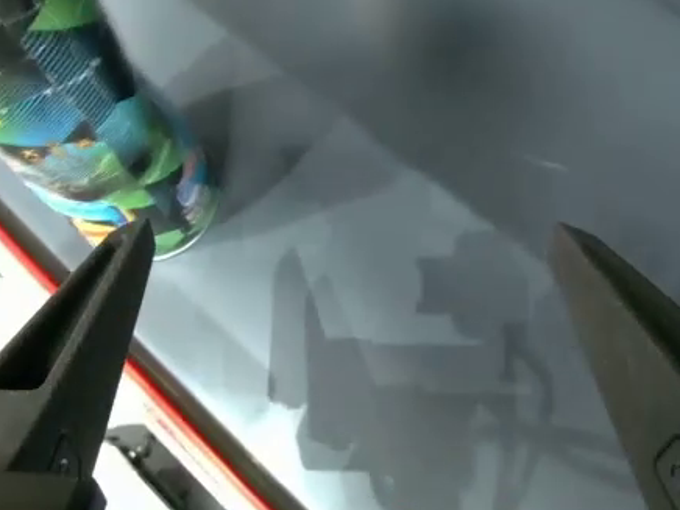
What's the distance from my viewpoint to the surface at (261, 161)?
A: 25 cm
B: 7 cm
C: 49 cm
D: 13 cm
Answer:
A
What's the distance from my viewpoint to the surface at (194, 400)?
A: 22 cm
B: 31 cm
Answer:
A
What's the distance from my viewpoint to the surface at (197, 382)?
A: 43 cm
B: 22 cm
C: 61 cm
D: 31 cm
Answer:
B
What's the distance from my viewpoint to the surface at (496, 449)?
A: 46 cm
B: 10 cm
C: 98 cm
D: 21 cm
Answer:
D
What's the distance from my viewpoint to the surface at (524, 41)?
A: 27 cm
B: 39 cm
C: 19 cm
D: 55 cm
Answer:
A
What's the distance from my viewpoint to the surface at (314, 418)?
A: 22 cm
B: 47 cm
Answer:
A
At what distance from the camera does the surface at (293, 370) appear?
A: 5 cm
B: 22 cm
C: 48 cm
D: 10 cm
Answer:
B
